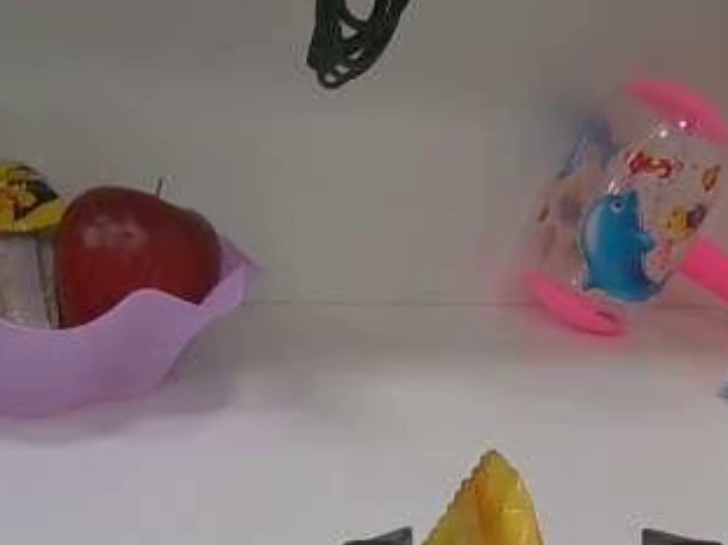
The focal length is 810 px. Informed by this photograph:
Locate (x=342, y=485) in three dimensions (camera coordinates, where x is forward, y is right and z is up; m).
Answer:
(0.325, -0.007, -0.085)

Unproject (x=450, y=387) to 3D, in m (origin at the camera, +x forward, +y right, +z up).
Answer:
(0.428, 0.047, -0.061)

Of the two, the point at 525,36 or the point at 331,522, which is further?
the point at 525,36

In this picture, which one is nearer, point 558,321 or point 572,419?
point 572,419

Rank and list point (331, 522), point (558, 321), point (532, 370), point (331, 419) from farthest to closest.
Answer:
point (558, 321)
point (532, 370)
point (331, 419)
point (331, 522)

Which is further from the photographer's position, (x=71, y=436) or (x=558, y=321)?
(x=558, y=321)

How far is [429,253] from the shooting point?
0.543 metres

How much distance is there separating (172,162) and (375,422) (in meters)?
0.193

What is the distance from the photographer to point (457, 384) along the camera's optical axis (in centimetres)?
43.3

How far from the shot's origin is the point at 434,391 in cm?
42.0

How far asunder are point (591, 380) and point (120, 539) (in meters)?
0.274

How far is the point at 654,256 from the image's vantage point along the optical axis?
498 millimetres

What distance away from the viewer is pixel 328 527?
0.294 m

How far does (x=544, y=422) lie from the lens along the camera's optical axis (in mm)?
393

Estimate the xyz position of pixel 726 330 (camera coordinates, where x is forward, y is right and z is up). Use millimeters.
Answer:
(569, 269, -43)

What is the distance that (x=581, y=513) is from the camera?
312 mm

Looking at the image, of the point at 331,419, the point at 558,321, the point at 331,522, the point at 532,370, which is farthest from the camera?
the point at 558,321

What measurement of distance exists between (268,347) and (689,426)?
0.751 feet

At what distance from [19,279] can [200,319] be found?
0.084 m

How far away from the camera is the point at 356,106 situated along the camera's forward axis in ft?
1.641

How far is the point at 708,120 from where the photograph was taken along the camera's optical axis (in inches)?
19.67

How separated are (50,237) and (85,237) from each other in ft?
0.105

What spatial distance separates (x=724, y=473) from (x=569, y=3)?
326 millimetres
